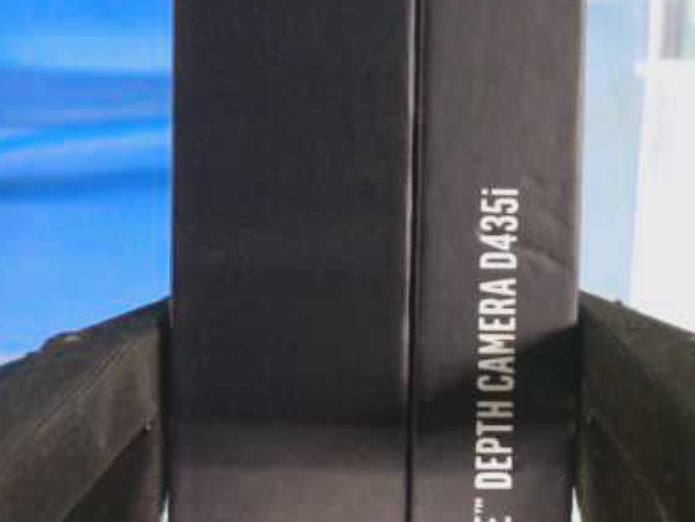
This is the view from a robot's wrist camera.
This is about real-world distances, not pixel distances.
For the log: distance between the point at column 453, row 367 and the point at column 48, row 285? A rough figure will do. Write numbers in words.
Thirty-three centimetres.
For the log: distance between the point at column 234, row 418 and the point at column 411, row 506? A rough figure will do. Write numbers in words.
Two centimetres.
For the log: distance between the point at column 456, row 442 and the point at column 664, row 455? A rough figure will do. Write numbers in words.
Three centimetres.
